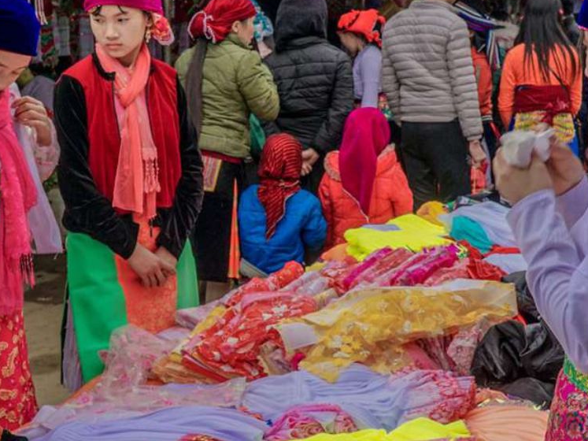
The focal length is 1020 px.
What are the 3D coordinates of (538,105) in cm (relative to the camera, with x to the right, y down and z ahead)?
(165, -78, 705)

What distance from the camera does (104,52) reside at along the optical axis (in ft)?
12.0

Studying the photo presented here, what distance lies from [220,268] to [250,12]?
1.45m

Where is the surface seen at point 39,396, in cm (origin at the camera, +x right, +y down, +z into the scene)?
(-121, 84, 481)

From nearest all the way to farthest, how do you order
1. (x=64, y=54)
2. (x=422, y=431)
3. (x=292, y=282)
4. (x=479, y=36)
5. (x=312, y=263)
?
(x=422, y=431), (x=292, y=282), (x=312, y=263), (x=64, y=54), (x=479, y=36)

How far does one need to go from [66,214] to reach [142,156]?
0.34 m

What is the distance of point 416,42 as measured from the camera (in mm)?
6530

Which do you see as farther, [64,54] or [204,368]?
[64,54]

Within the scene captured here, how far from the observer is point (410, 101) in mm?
6622

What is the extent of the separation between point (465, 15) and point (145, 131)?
4568 millimetres

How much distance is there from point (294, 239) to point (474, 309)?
2.08m

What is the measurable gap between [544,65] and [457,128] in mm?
854

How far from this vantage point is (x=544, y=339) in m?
3.68

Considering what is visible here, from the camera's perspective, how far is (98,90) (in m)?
3.61

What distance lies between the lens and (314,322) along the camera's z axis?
3667 millimetres

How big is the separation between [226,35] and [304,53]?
2.20 ft

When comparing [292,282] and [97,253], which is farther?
[292,282]

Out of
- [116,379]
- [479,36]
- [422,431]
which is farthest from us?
[479,36]

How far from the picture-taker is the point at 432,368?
3.69 m

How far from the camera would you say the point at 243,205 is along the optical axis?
5.82 metres

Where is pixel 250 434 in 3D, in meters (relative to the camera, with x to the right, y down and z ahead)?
(-0.12, 0.60, 2.87)

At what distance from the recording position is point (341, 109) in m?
6.28

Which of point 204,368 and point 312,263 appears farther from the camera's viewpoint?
point 312,263
